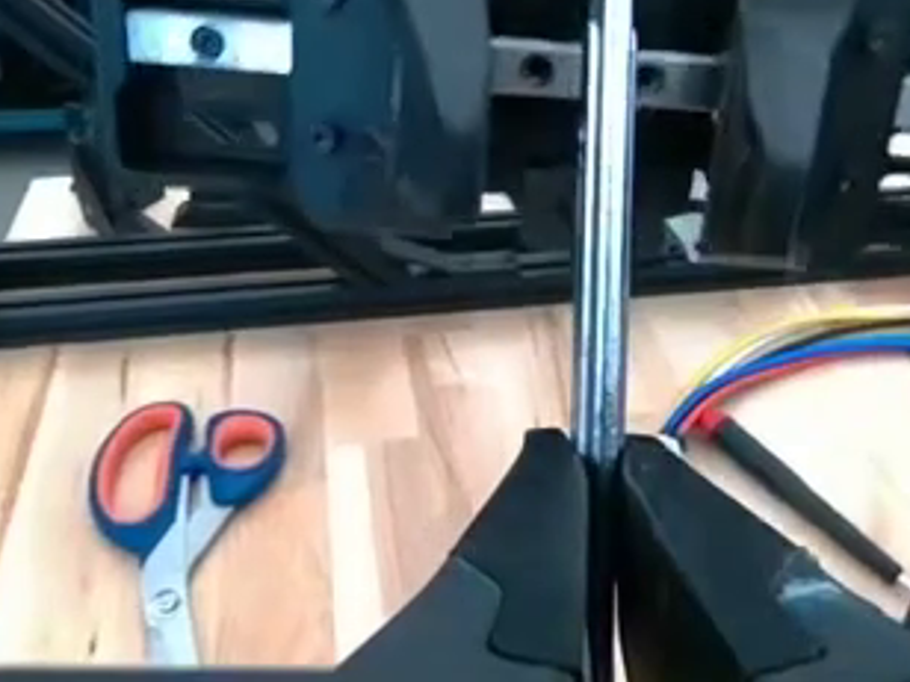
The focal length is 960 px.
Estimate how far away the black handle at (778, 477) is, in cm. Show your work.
Physical size ≈ 10.4 cm
Edge pixels: (707, 419), (896, 575)
Size in pixels = √((896 - 707)² + (575 - 419)²) = 245 px
Distance from the camera = focal length × physical size / size in pixels = 960 × 10.4 / 245 = 40.8 cm
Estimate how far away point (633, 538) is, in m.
0.085
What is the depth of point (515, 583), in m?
0.069
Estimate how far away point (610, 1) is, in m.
0.102
